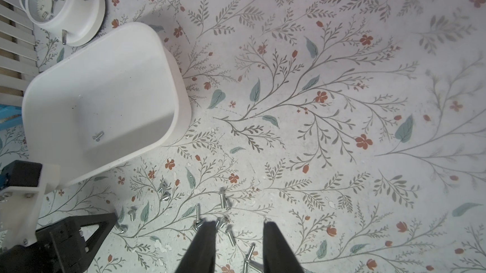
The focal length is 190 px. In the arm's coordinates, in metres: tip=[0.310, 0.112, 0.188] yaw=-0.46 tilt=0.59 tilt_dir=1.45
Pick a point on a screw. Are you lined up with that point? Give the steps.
Screw: pixel (121, 227)
Where the gripper would land: (267, 176)
Error right in the image ≈ -0.240 m
Error up in the image ≈ -0.087 m
Image right, in the arm's axes = (cos(yaw), sin(yaw)) = (cos(-0.46), sin(-0.46)) = (0.896, -0.444)
Image up, in the arm's axes = (-sin(yaw), cos(yaw)) = (0.444, 0.896)
Move = error right × image right + error up × image up = -0.240 × (0.896, -0.444) + (-0.087) × (0.444, 0.896) = (-0.254, 0.029) m
Target = tip + move = (0.310, 0.112) + (-0.254, 0.029) = (0.056, 0.141) m
Length of the move = √((-0.254)² + 0.029²) = 0.256 m
Lined up (within 0.02 m)? 0.256 ≥ 0.02, so no
